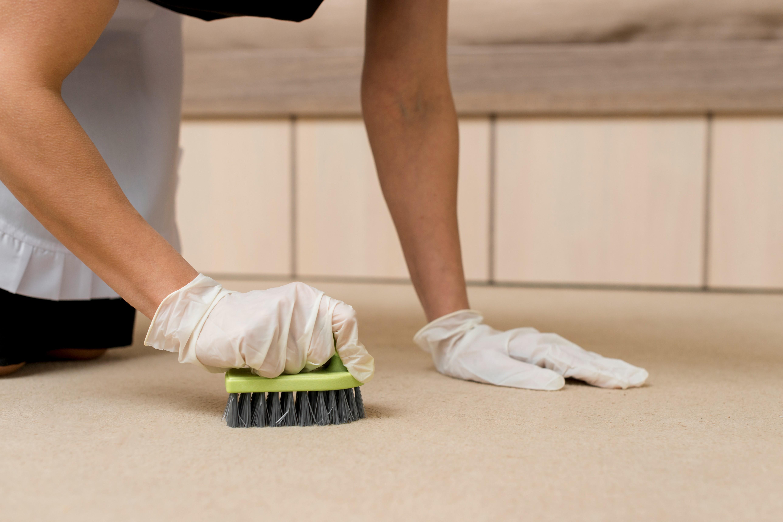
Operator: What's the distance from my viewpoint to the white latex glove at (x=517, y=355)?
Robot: 95.1 centimetres
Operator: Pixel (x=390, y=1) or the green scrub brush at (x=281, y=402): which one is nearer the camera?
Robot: the green scrub brush at (x=281, y=402)
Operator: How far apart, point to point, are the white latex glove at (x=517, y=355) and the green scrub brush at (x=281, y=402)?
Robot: 26.1 centimetres
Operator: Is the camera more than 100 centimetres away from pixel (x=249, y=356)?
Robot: nope
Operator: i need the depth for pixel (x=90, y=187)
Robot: 78.4 centimetres
